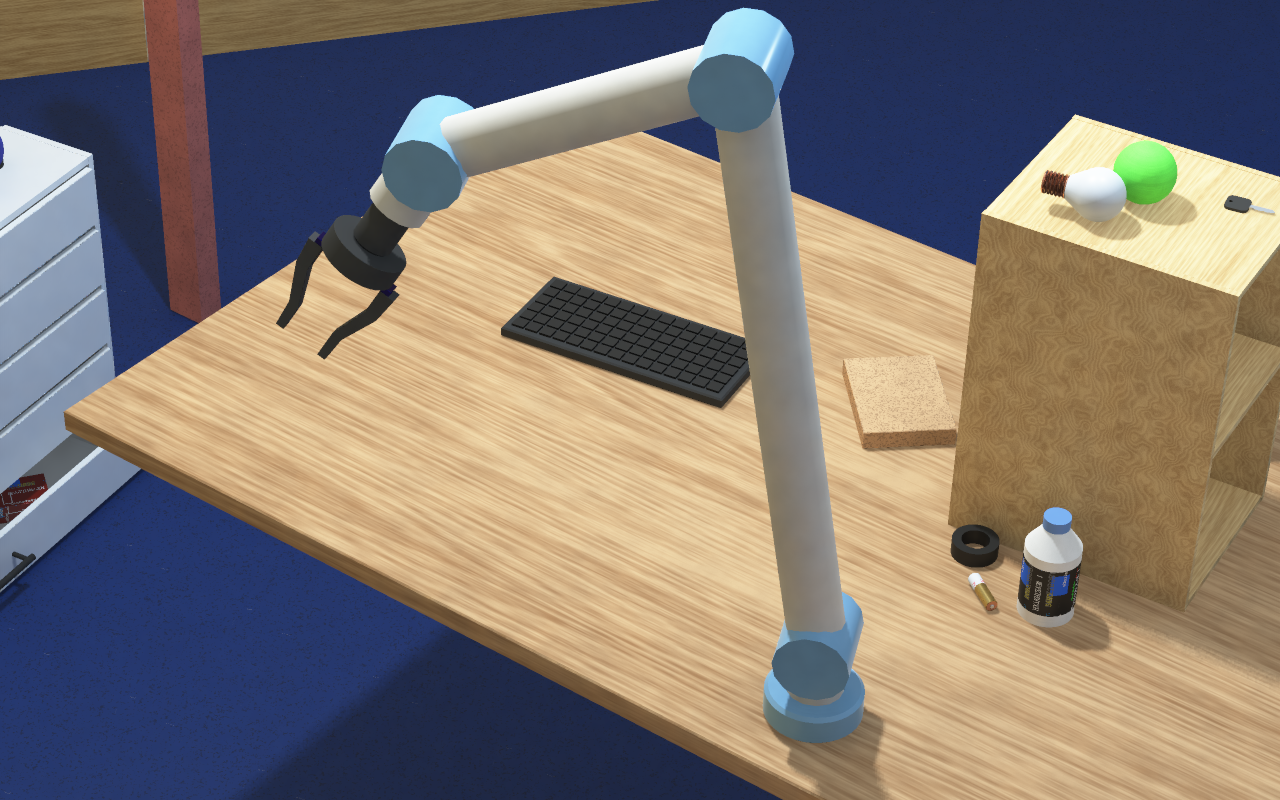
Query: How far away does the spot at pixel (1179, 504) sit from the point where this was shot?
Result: 3.13 meters.
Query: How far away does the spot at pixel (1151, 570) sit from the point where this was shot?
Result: 3.19 meters.
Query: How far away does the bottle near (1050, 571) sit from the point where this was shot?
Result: 3.13 meters.
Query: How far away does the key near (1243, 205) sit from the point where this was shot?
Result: 3.09 meters.
